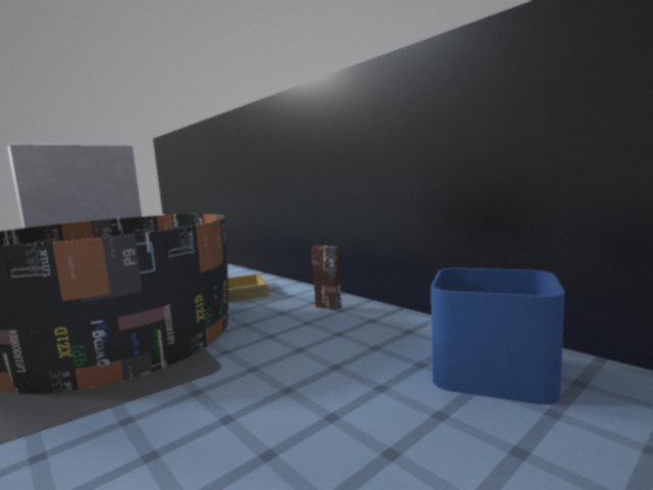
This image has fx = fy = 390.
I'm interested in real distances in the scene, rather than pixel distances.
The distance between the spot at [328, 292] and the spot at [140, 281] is 7.8 inches.
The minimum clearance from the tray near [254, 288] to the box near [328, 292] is 3.2 inches.
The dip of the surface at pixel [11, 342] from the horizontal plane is 85 deg.
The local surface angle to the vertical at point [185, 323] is 6 deg.
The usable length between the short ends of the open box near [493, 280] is 2.9 inches.
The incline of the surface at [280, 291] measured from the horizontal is 0 deg.
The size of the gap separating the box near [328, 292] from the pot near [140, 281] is 3.5 inches.
